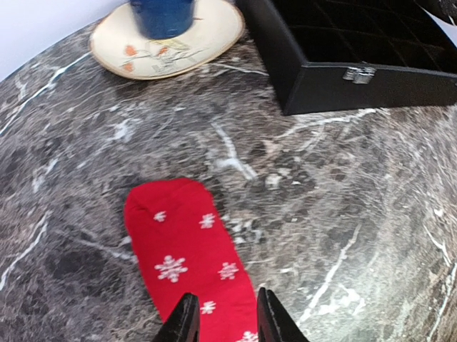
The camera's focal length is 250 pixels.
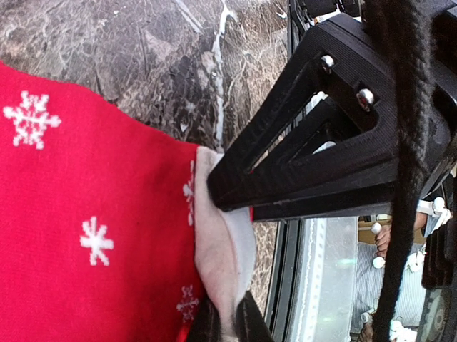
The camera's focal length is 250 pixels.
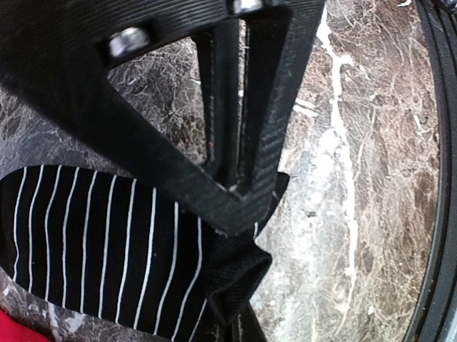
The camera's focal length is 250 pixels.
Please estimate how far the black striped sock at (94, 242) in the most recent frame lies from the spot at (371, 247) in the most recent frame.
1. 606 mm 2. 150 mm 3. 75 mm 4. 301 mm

2

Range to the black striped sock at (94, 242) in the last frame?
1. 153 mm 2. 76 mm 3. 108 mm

3

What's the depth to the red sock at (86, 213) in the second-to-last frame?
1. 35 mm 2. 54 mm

2

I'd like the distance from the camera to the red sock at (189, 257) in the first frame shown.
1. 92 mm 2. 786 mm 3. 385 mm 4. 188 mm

4

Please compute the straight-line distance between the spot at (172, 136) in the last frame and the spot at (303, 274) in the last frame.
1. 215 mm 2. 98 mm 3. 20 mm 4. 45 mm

2

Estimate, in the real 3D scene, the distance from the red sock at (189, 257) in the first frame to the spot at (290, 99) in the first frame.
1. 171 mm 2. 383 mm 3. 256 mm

1

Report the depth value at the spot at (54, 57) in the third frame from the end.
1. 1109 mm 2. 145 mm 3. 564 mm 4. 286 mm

4

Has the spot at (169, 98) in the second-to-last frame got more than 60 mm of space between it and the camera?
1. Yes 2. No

1

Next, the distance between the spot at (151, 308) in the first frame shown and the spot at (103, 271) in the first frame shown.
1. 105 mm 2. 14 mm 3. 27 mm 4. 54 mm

4

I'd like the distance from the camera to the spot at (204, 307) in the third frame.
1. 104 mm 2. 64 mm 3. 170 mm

1

